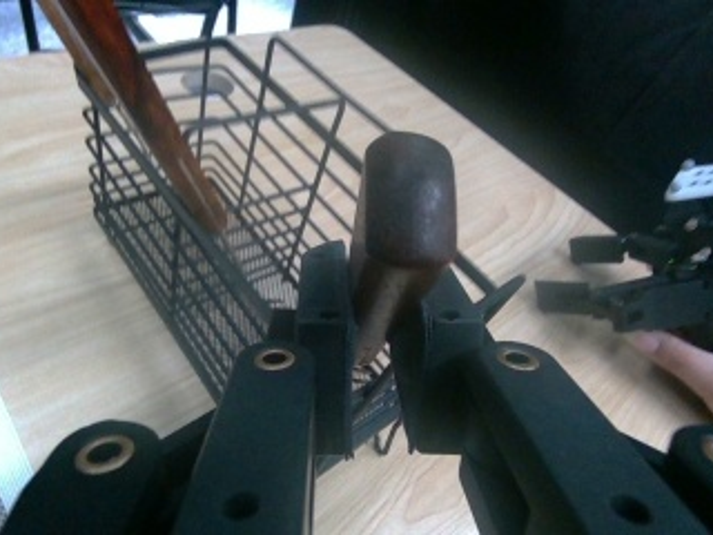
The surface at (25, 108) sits 14 in from the camera.
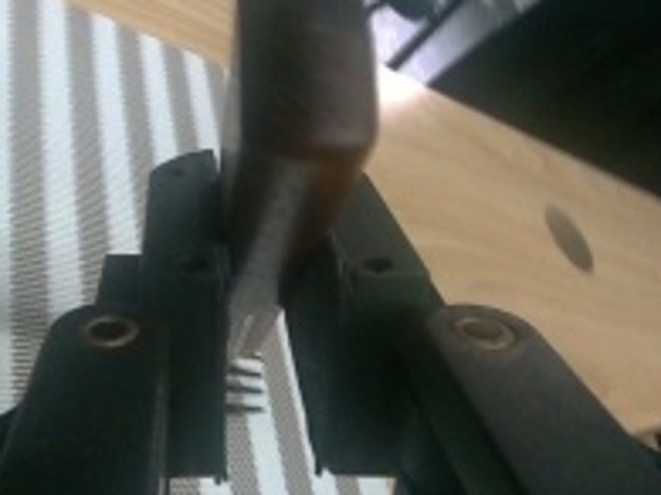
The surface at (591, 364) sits 17 in from the camera.
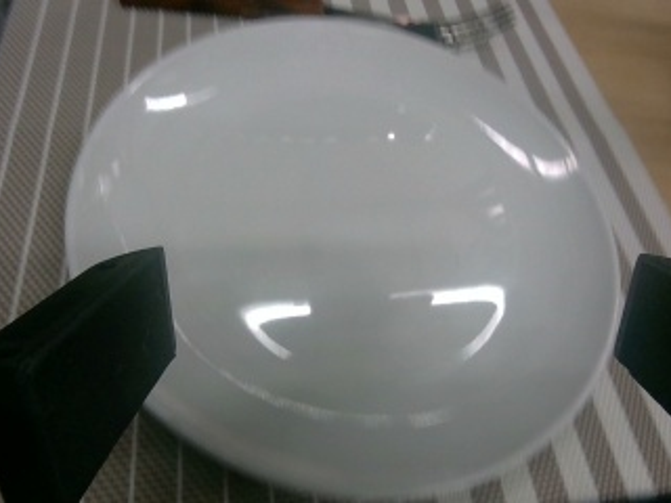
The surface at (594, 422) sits 6 in from the camera.
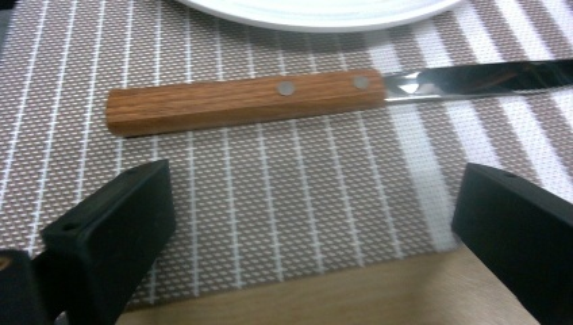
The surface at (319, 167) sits 4 in from the camera.
